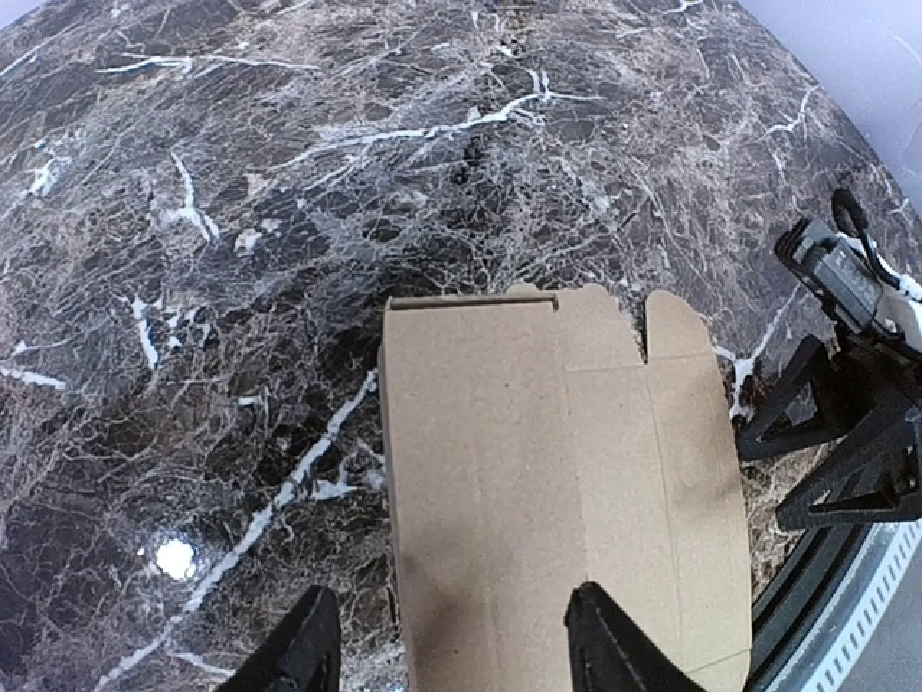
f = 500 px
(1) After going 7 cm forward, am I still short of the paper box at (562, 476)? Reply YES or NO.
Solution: NO
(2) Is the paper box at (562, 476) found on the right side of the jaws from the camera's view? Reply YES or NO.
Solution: YES
